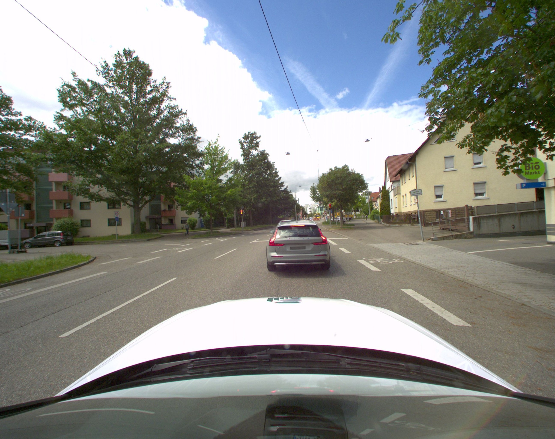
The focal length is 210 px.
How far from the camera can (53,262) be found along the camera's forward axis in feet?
27.5

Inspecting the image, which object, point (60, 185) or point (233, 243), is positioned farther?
point (60, 185)

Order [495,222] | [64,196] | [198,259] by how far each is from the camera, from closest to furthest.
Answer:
1. [198,259]
2. [495,222]
3. [64,196]

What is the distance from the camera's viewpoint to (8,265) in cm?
761

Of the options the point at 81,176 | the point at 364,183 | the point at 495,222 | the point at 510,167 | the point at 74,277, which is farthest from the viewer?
the point at 81,176

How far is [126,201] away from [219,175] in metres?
14.1

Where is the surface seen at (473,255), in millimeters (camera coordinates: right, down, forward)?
(7006, 1347, 7591)

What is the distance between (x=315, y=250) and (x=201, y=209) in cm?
2538

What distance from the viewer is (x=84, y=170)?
74.9 ft

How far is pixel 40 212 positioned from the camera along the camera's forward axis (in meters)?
31.7

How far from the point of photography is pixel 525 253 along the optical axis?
7342mm

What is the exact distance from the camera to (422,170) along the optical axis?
72.9 feet

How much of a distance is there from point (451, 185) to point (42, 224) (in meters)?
53.2

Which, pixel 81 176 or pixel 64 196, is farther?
pixel 64 196

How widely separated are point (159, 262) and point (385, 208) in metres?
39.4

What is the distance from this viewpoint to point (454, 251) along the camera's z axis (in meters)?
8.50

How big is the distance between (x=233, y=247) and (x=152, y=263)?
459cm

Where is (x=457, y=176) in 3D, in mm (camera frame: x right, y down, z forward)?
(17962, -4225, 21139)

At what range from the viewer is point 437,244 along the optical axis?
1024 centimetres

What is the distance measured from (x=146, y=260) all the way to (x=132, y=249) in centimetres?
607

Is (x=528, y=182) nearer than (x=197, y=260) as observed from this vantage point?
No

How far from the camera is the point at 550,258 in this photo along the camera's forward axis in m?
6.59

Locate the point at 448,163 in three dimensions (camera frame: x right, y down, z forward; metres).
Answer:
(17.31, -5.57, 21.48)
